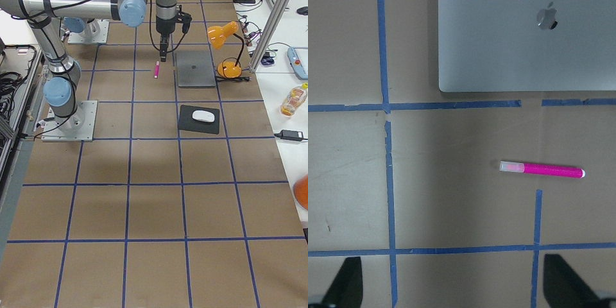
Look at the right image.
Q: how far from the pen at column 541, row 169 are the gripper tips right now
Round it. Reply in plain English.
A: That's about 0.34 m.
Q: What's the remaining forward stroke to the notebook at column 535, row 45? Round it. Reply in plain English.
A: Roughly 0.29 m ahead of the tips.
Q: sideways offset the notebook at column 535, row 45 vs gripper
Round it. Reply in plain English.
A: It's 0.14 m right.
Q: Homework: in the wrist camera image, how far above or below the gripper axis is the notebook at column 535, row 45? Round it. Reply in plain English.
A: Offset is 0.19 m up.
